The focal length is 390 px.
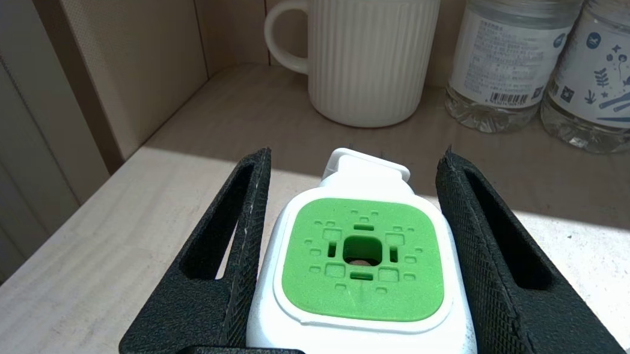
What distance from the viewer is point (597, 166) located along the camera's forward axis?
0.260 meters

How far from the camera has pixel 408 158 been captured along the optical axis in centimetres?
26.6

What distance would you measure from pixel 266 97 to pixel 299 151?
8.0 cm

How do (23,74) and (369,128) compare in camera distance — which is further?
(23,74)

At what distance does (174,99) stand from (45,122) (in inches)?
14.87

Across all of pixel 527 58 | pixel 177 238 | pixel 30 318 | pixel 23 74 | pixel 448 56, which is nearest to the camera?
pixel 30 318

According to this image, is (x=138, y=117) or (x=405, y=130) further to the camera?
(x=405, y=130)

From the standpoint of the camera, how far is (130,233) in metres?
0.213

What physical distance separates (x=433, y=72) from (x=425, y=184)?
133 millimetres

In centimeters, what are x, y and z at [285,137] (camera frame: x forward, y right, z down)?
(28.4, -2.1, -2.8)

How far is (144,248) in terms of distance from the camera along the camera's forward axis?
205 millimetres

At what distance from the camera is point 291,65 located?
0.306m

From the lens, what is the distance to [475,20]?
252 millimetres

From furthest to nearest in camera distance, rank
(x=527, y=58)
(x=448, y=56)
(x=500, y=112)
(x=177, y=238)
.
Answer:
(x=448, y=56)
(x=500, y=112)
(x=527, y=58)
(x=177, y=238)

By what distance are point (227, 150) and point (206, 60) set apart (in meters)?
0.116

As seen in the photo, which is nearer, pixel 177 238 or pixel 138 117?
pixel 177 238

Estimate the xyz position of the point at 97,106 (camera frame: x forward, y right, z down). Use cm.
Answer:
(23.4, -12.9, -4.2)

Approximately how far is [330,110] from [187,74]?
0.398 ft

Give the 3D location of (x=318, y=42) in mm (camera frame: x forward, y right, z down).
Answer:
(272, 3, -93)

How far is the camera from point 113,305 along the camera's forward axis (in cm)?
18.0

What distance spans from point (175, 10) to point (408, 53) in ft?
0.561

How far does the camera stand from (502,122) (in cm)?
28.0

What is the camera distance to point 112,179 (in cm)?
24.7
